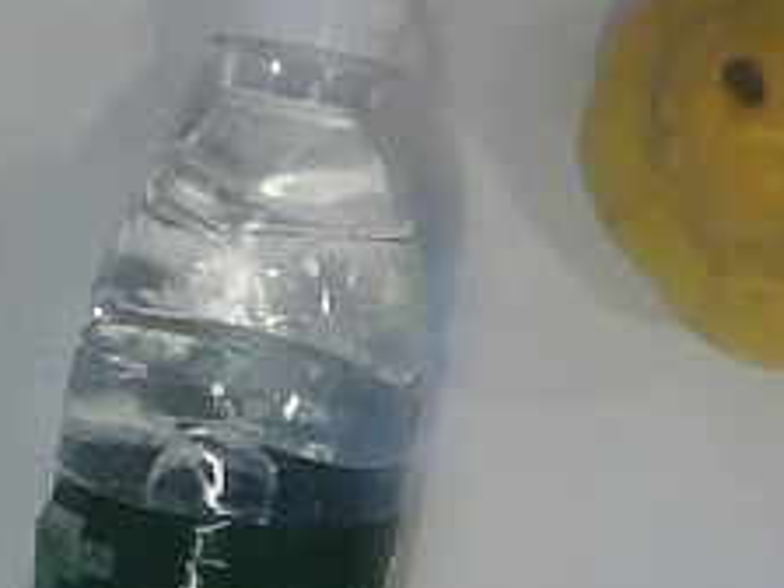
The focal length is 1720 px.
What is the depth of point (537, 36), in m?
0.326
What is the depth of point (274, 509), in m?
0.280
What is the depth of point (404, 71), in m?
0.327
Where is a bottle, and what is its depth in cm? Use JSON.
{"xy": [236, 502], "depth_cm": 27.8}
